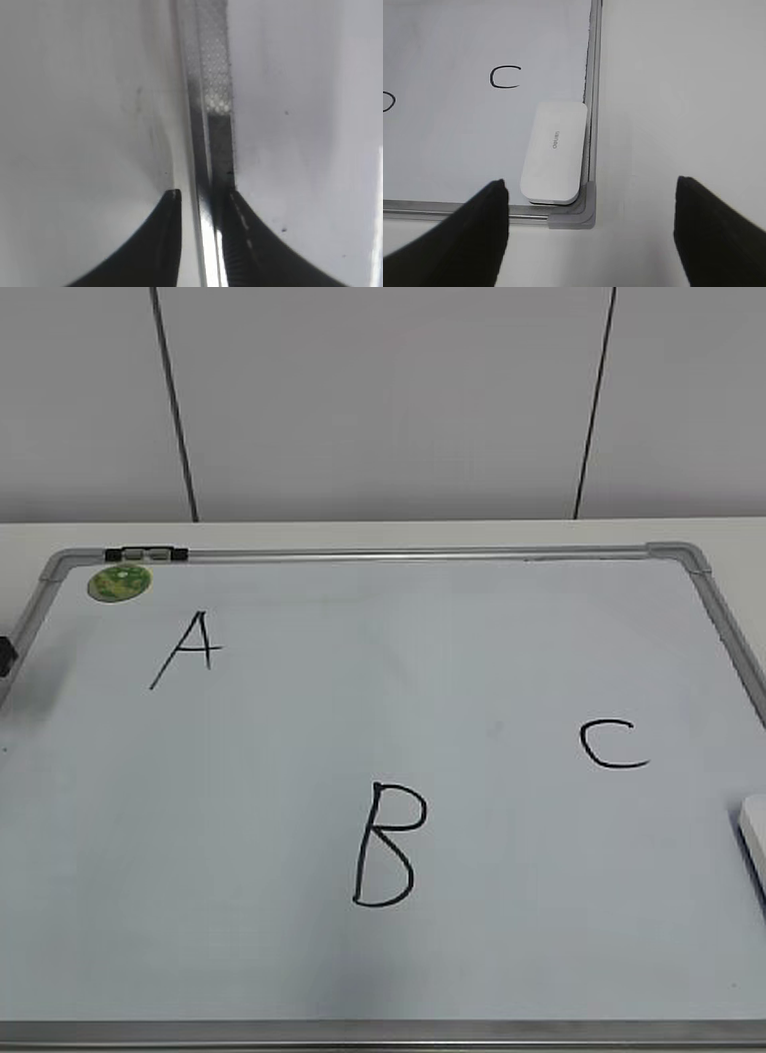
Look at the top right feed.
Q1. Give your best guess for how wide the eraser at (554, 151) is.
1. 0.033 metres
2. 0.060 metres
A1. 2.

